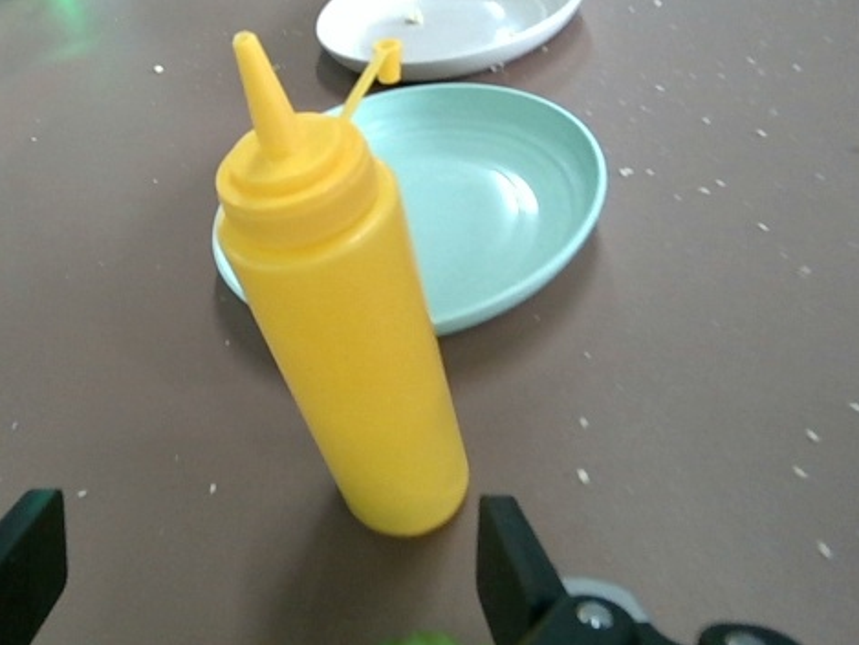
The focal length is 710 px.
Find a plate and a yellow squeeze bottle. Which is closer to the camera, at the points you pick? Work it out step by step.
Plate: pixel (500, 171), depth ≈ 38.3 cm
Yellow squeeze bottle: pixel (314, 235), depth ≈ 16.0 cm
Comparison: 16.0 < 38.3
Answer: yellow squeeze bottle
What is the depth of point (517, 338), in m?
0.303
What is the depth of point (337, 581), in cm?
24.5
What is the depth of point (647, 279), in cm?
30.9
